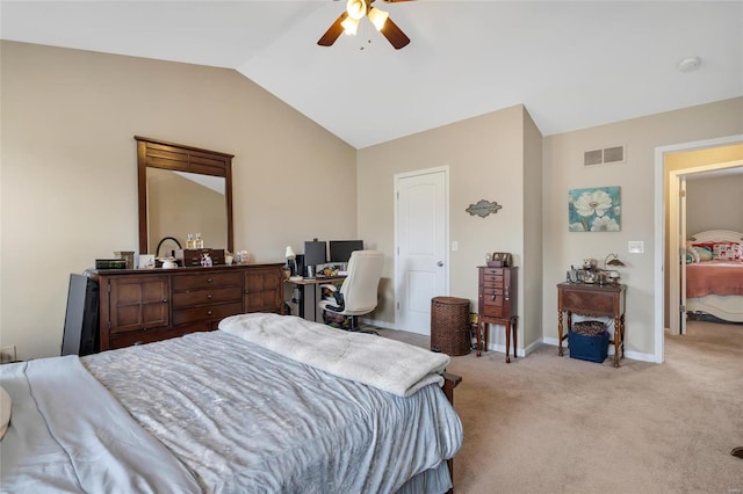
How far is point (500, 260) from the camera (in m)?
3.747
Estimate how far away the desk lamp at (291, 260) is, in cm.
446.5
